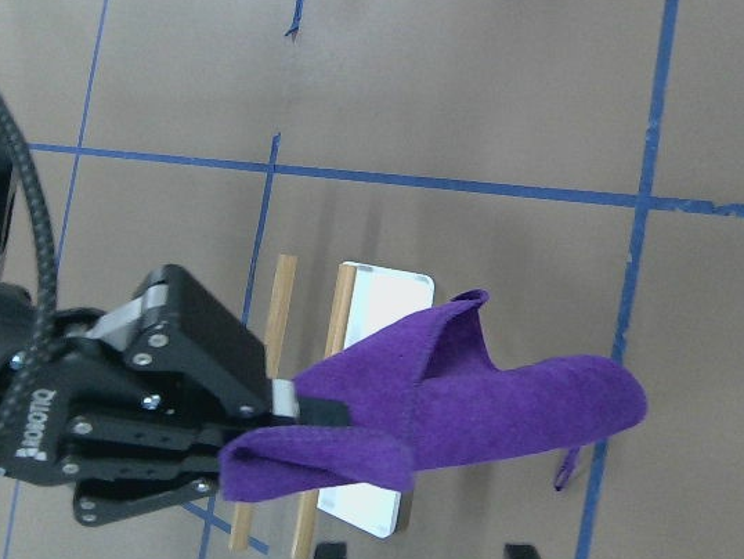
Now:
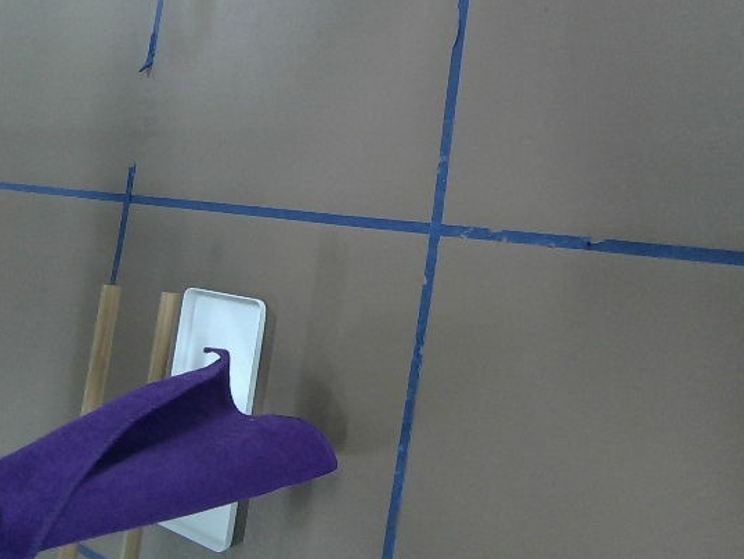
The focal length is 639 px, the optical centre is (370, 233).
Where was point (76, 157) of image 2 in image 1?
[213, 125]
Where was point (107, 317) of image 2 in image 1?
[283, 287]
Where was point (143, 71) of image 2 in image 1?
[287, 35]
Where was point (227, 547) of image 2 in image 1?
[390, 533]
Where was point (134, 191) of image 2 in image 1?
[279, 161]
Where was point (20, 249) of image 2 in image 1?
[151, 219]
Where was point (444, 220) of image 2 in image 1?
[655, 192]
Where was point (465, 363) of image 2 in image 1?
[681, 349]
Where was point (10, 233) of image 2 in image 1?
[140, 202]
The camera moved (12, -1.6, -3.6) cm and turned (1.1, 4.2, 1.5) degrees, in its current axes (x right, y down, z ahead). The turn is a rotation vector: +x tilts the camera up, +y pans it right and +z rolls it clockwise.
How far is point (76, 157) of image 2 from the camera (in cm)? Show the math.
Same point in image 1: (213, 125)
Lens distortion: small
Without the rotation = (213, 125) rotated by (-1.1, -4.2, -1.5) degrees = (160, 140)
Disparity in x = 160 - 76 = 84 px
Pixels from centre = 160 - 370 = -210 px
Depth = (focal length * move right - pixels from centre * move ahead) / disparity = (639 * 12 - (-210) * (-3.6)) / 84 = (7668 - 756) / 84 = 6912 / 84 = 82.3 cm
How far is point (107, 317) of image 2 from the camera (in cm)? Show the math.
Same point in image 1: (283, 287)
Lens distortion: small
Without the rotation = (283, 287) rotated by (-1.1, -4.2, -1.5) degrees = (236, 303)
Disparity in x = 236 - 107 = 129 px
Pixels from centre = 236 - 370 = -134 px
Depth = (focal length * move right - pixels from centre * move ahead) / disparity = (639 * 12 - (-134) * (-3.6)) / 129 = (7668 - 482.4) / 129 = 7185.6 / 129 = 55.7 cm
